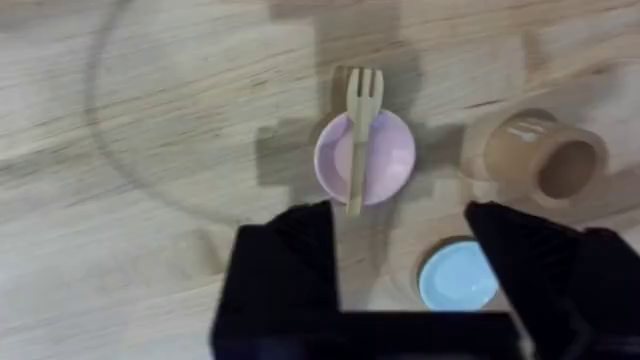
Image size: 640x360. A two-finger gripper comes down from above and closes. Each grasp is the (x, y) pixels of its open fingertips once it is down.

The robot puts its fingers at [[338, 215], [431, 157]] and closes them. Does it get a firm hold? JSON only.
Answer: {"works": false, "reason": "slips"}

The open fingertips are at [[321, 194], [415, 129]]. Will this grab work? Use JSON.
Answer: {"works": true}

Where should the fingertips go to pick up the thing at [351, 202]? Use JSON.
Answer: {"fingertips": [[307, 174], [406, 113]]}

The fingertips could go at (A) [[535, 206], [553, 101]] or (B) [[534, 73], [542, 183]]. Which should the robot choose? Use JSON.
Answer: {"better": "A", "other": "finger_hits_object"}

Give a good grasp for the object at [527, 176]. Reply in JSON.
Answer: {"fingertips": [[511, 202], [569, 109]]}

